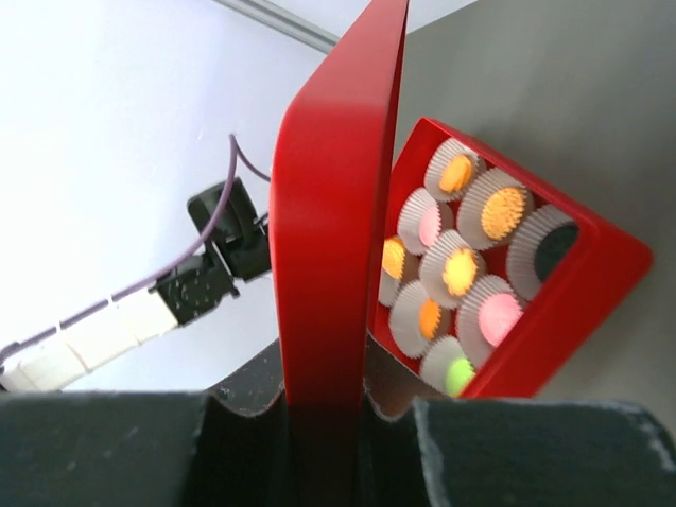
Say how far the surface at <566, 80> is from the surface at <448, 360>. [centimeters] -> about 25.5 centimeters
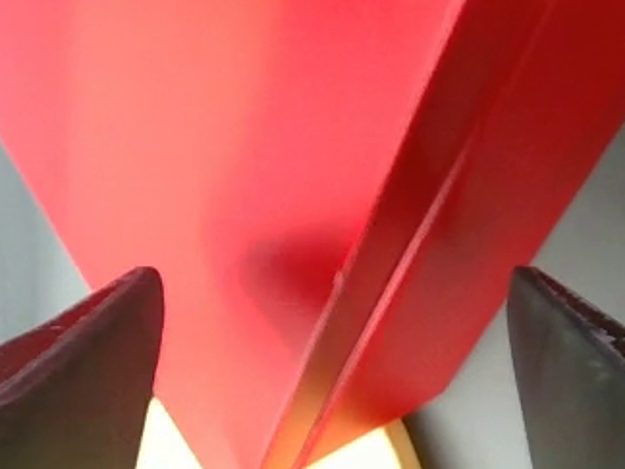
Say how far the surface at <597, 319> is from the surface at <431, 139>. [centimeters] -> about 3.7 centimeters
